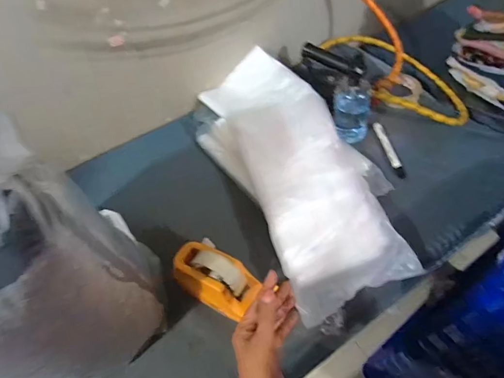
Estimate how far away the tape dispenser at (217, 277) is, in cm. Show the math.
Opposite edges: (175, 253), (253, 302)
Actual size across the view ≈ 14.9 cm
Size in the image = √((253 − 175)² + (302 − 253)²) = 92 px
Focal length ≈ 350 px
Depth = focal length × actual size / size in the image = 350 × 14.9 / 92 = 56.7 cm
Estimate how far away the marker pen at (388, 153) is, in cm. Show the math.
Opposite edges: (375, 122), (403, 178)
Actual size across the view ≈ 13.9 cm
Size in the image = √((403 − 375)² + (178 − 122)²) = 63 px
Depth = focal length × actual size / size in the image = 350 × 13.9 / 63 = 77.2 cm
